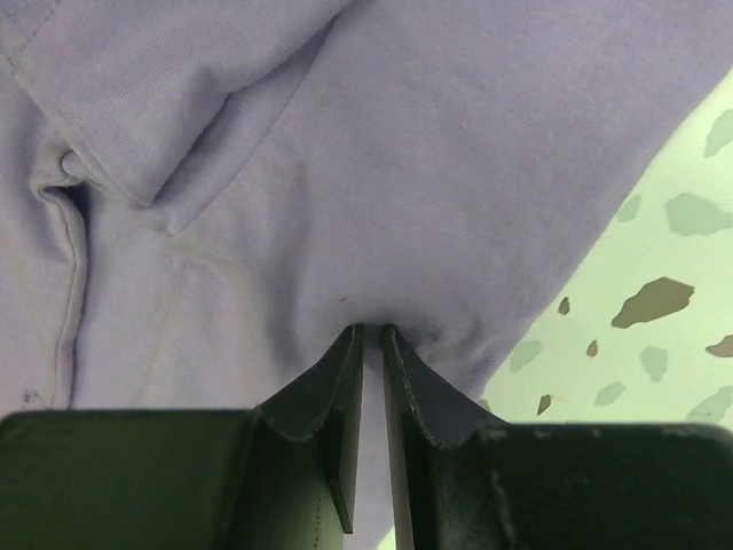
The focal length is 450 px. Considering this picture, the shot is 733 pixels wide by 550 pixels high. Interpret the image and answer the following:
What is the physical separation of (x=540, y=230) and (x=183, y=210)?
0.103 m

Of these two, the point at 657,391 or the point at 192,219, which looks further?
the point at 657,391

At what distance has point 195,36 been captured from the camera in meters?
0.102

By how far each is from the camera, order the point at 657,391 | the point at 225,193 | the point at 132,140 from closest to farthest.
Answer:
the point at 132,140
the point at 225,193
the point at 657,391

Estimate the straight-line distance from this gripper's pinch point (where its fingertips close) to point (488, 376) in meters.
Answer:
0.043

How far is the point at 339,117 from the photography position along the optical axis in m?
0.122

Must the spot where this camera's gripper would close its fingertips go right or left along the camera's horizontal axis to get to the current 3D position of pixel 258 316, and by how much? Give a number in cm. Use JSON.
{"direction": "left", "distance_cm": 3.7}

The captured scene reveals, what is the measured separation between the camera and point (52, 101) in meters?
0.106

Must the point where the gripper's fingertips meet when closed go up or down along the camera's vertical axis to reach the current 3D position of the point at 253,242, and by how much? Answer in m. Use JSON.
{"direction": "up", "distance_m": 0.030}

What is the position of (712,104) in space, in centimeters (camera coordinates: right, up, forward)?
(8.9, 4.7, 11.8)

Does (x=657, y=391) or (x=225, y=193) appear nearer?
(x=225, y=193)

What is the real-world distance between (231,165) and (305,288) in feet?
0.140

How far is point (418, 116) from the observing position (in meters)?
0.120

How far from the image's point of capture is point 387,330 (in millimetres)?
138

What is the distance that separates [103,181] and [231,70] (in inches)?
1.69

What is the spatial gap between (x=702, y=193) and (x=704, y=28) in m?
0.043

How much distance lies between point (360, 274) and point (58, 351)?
109 millimetres

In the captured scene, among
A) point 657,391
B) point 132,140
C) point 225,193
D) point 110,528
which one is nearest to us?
point 110,528

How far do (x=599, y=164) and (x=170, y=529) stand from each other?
0.128 meters

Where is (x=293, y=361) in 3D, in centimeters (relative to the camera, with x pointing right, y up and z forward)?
(-2.8, -2.7, 15.5)

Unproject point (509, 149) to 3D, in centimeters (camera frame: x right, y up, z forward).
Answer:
(3.6, 3.6, 12.1)

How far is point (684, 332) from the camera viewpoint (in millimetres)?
145

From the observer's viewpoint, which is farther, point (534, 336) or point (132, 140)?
point (534, 336)

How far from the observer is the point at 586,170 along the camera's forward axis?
0.402 feet

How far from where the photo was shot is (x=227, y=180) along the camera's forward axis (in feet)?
0.423

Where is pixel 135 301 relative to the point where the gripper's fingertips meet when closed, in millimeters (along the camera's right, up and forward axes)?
(-79, 11, 1)

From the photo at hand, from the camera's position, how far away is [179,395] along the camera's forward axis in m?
0.163
